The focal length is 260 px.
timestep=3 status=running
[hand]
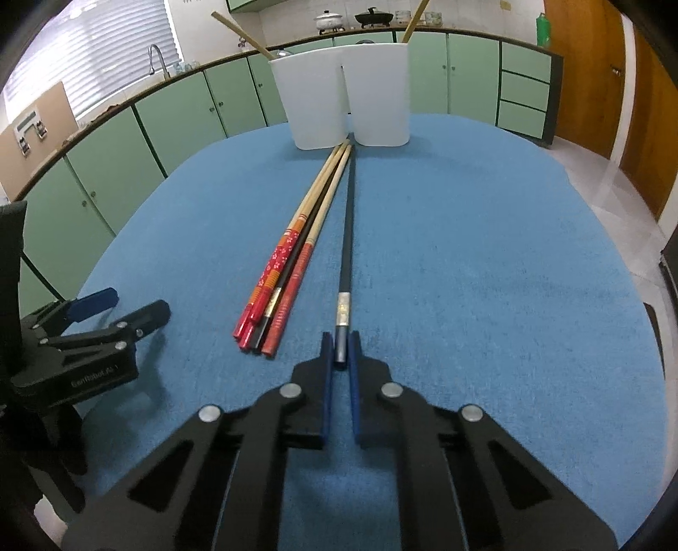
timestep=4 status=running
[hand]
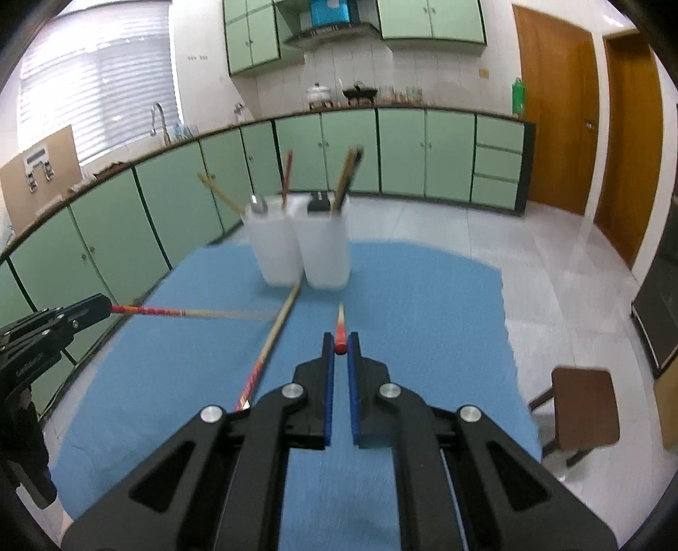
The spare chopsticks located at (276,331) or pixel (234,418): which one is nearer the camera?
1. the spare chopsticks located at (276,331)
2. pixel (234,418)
2
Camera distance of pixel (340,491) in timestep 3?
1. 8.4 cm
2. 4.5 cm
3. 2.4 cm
1
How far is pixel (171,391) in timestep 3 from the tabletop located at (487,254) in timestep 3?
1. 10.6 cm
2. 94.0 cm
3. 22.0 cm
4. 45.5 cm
3
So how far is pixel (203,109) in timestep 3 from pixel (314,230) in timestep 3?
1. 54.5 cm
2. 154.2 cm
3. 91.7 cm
2
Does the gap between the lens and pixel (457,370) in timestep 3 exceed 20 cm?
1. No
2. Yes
1
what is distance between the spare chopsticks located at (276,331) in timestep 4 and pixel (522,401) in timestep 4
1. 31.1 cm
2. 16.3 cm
1
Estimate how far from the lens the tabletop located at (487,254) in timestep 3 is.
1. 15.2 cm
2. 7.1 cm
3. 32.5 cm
1
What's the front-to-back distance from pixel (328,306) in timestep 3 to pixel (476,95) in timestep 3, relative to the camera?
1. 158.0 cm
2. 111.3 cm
2
